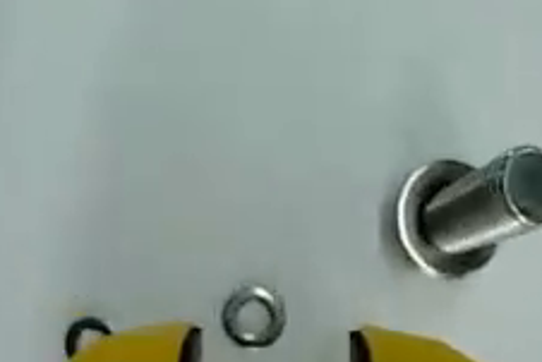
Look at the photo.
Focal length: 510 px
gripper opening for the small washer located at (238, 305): 0.02 meters
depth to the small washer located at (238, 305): 0.15 meters
